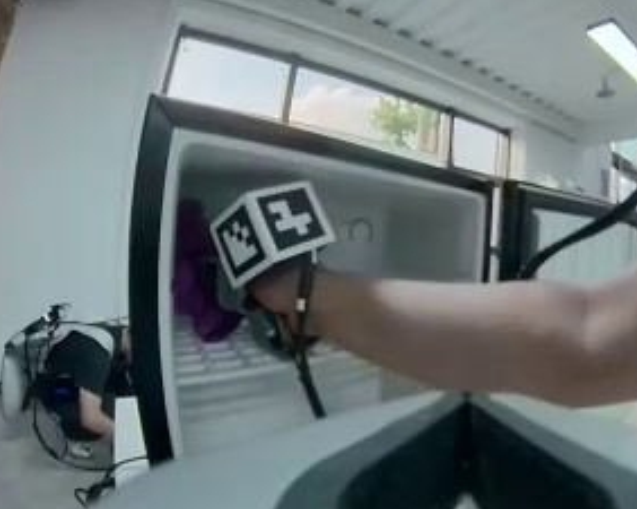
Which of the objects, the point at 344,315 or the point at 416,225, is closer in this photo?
the point at 344,315

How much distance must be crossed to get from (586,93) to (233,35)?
341.3 centimetres

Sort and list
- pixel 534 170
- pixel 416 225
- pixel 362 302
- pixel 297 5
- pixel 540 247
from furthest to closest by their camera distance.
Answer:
pixel 534 170 > pixel 297 5 > pixel 416 225 > pixel 540 247 > pixel 362 302

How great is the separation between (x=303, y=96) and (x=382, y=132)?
2.652ft

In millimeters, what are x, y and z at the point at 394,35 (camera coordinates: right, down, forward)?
(504, -1814, 2483)

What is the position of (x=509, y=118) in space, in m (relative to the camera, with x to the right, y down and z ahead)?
(2.063, -1.576, 3.245)

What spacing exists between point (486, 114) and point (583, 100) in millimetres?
1159

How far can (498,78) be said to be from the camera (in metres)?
2.828

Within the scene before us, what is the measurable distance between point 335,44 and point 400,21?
54.7 centimetres

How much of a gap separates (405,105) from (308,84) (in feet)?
3.249

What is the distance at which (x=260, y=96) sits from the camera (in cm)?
263.0

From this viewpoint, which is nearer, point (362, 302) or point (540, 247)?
point (362, 302)

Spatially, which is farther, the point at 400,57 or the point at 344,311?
the point at 400,57

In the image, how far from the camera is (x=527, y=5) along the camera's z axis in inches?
66.08

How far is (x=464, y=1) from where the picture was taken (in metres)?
1.863

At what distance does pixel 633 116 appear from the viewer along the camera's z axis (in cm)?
256.5

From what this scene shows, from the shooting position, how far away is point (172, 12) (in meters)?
2.126

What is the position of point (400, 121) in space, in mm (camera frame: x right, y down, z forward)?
(740, -1308, 3131)

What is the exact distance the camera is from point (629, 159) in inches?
116.35

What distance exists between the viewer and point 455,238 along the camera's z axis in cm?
42.6

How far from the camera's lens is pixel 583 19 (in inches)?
61.97

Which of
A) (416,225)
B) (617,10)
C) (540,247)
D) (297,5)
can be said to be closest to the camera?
(540,247)

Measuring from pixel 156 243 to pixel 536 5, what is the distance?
8.736 ft
